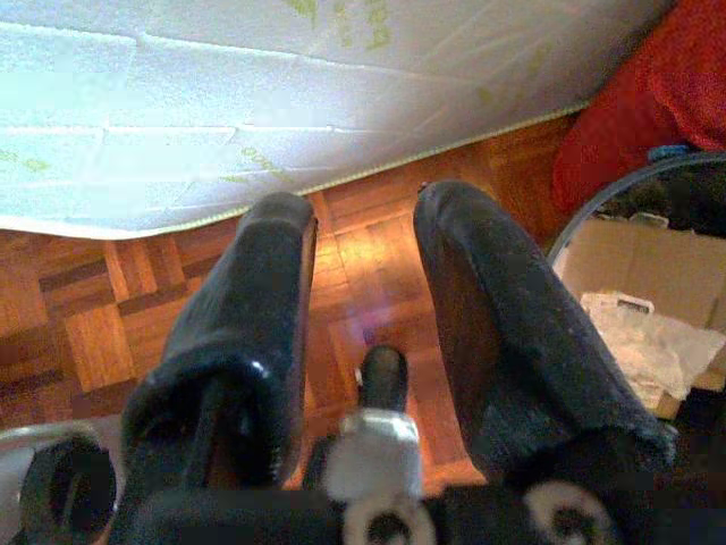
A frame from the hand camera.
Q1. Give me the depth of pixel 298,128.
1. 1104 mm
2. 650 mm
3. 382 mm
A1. 3. 382 mm

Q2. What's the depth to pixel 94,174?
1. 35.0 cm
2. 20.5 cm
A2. 1. 35.0 cm

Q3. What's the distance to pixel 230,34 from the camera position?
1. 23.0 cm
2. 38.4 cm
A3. 1. 23.0 cm

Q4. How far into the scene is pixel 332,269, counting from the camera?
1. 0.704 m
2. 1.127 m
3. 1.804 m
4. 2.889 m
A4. 1. 0.704 m

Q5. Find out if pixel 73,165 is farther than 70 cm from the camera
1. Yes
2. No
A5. 2. No

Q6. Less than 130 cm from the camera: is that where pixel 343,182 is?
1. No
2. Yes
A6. 2. Yes

